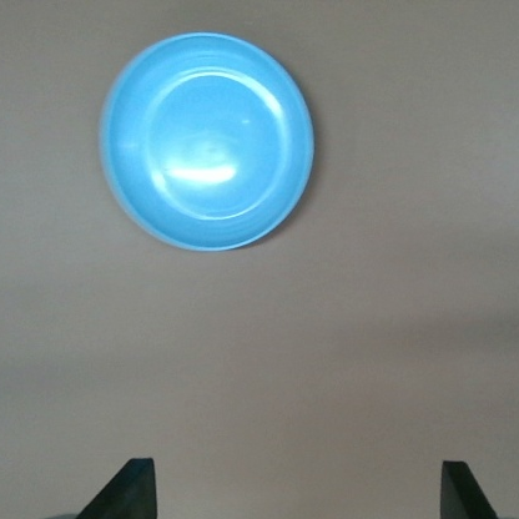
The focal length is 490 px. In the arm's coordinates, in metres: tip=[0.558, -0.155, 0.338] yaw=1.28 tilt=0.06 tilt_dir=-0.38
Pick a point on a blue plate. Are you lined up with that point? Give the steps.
Blue plate: pixel (206, 130)
Going straight down, the gripper lands at: (320, 314)
Gap right in the image ≈ -0.107 m
Gap up in the image ≈ 0.186 m
Image right, in the arm's axes = (cos(yaw), sin(yaw)) = (cos(1.28), sin(1.28)) = (0.287, 0.958)
Image up, in the arm's axes = (-sin(yaw), cos(yaw)) = (-0.958, 0.287)
Move = gap right × image right + gap up × image up = -0.107 × (0.287, 0.958) + 0.186 × (-0.958, 0.287) = (-0.209, -0.049) m
Target = tip + move = (0.558, -0.155) + (-0.209, -0.049) = (0.349, -0.204) m
Distance to move = √((-0.209)² + (-0.049)²) = 0.215 m
Lined up (within 0.02 m)? 0.215 ≥ 0.02, so no
